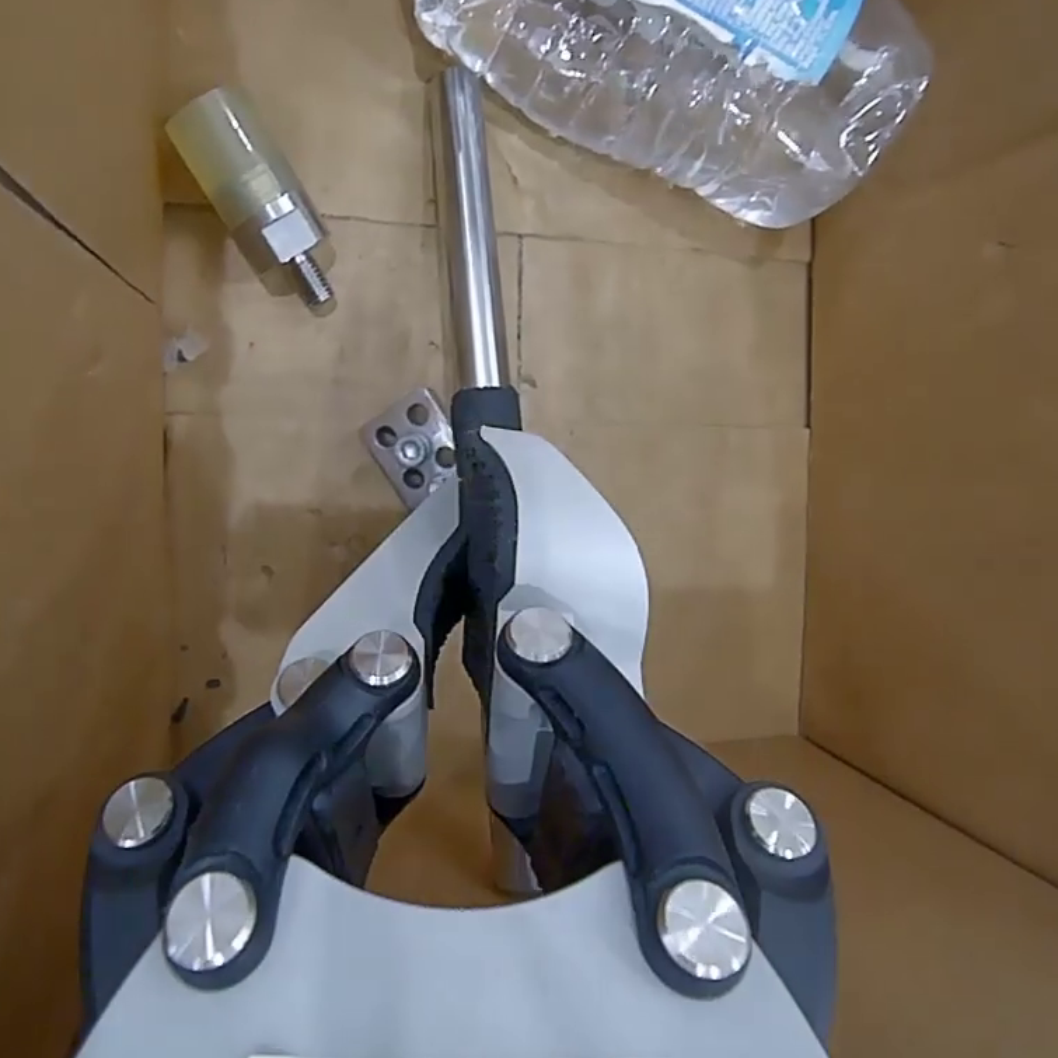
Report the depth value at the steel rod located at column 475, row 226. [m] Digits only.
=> 0.193
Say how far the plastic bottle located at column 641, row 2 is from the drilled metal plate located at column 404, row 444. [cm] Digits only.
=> 13.6
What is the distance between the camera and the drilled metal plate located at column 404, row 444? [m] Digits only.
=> 0.202
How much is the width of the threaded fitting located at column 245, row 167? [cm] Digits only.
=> 2.3
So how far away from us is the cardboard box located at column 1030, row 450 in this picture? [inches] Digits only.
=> 6.3
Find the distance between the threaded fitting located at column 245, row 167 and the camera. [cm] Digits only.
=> 18.1
